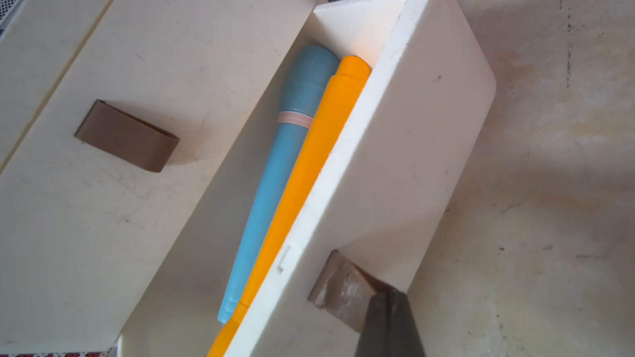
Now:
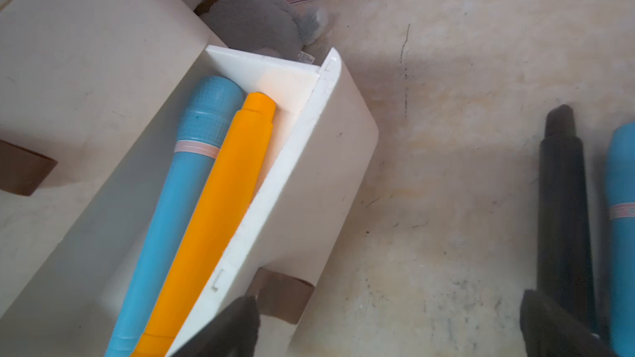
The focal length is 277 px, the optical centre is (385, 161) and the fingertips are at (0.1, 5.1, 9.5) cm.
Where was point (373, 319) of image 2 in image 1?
out of view
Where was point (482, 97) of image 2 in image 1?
out of view
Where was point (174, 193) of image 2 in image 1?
[273, 169]
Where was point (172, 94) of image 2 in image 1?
[279, 68]
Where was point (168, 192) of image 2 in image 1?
[269, 168]
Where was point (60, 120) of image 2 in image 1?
[179, 97]
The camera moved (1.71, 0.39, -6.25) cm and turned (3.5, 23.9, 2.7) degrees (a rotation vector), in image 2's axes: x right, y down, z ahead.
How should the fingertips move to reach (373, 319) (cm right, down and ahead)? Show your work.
Same point in image 1: out of view, so can't triangulate
Estimated depth ≈ 24.1 cm
Right of the camera ≈ -1.0 cm
Down from the camera ≈ 12.9 cm
Offset = (right, down, depth) − fingertips = (-1.0, 12.9, 24.1) − (0.1, 5.1, 9.5) = (-1.1, 7.8, 14.6) cm
Between the fingers? no
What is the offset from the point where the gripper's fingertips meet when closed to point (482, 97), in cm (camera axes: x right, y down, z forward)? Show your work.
Same point in image 1: out of view, so can't triangulate
Estimated depth ≈ 30.3 cm
Right of the camera ≈ 10.6 cm
Down from the camera ≈ -6.6 cm
Offset = (right, down, depth) − fingertips = (10.6, -6.6, 30.3) − (0.1, 5.1, 9.5) = (10.5, -11.7, 20.8) cm
Between the fingers? no
